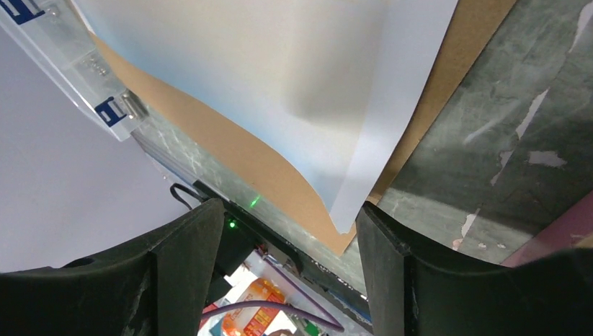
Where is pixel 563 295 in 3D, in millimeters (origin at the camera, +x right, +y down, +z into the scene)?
(30, 15, 35)

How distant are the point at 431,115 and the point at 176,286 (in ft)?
0.32

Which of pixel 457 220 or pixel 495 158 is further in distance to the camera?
pixel 457 220

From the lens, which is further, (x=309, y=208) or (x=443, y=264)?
(x=309, y=208)

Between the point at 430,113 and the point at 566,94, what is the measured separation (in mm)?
36

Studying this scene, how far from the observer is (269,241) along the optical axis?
1.269 ft

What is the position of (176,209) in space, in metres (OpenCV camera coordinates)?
(-0.284, 0.098, 0.743)

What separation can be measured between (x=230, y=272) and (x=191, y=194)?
0.14 m

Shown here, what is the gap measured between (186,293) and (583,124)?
122mm

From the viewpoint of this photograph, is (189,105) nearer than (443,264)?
No

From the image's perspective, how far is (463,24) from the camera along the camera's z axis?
3.09 inches

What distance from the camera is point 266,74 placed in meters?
0.15

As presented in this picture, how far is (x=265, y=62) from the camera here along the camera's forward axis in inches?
5.77

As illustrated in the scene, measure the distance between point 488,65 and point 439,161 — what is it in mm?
45

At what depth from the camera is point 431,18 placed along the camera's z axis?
8.2 centimetres

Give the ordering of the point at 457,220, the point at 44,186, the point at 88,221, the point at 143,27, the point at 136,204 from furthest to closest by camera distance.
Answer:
the point at 136,204
the point at 88,221
the point at 44,186
the point at 143,27
the point at 457,220

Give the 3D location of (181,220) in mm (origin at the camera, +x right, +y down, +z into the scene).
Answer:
(-40, 19, 111)

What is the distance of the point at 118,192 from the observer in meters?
0.60

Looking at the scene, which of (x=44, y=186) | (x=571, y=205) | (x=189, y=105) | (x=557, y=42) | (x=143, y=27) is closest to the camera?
(x=557, y=42)

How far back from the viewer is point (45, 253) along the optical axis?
1.770 ft

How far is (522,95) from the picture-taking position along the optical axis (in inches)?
3.22

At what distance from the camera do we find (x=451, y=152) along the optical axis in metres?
0.11

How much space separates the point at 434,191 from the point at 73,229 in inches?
25.00
